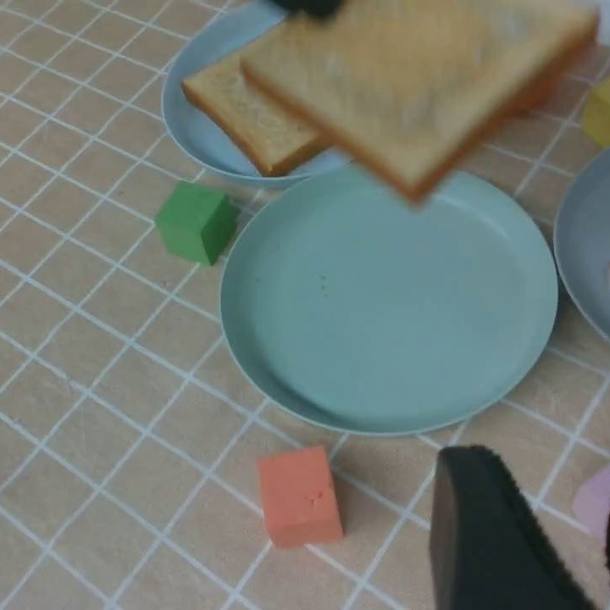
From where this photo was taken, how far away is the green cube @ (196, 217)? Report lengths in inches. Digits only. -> 18.6
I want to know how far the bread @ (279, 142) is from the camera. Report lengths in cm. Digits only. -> 51.3
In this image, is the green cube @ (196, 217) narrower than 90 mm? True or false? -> true
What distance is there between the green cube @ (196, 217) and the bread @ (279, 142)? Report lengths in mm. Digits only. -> 86
